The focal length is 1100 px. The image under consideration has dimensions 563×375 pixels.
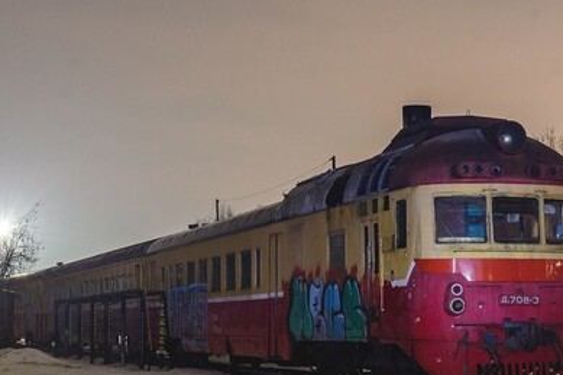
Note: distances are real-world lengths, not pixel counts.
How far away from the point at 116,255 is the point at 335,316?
2145 cm

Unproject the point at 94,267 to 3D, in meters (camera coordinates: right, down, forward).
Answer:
(-7.18, 3.07, 42.66)

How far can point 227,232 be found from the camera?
1001 inches

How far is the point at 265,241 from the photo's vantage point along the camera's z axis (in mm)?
22504

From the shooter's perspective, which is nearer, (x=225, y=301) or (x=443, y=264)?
(x=443, y=264)

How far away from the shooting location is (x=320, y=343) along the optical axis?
1950cm

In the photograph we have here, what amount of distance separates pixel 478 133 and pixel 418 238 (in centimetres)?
202

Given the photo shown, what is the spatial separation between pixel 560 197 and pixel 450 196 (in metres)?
1.86

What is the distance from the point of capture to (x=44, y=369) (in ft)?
110

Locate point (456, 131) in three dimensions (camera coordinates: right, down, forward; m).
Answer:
(2.72, -0.88, 17.08)

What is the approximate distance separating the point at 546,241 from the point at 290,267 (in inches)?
239

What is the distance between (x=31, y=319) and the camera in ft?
179

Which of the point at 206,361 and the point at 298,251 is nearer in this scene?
the point at 298,251

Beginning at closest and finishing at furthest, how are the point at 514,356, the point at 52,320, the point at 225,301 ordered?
the point at 514,356
the point at 225,301
the point at 52,320

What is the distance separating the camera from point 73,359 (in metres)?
41.6

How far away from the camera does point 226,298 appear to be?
24.9 meters

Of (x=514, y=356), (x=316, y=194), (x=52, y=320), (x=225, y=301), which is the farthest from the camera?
(x=52, y=320)

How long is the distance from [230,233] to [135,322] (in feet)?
32.8

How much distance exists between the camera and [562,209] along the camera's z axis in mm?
16411

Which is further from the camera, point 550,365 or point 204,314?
point 204,314

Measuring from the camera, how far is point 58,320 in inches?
1826

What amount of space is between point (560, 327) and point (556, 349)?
350mm

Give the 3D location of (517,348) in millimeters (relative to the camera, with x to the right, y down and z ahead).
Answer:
(3336, 2270, 15415)
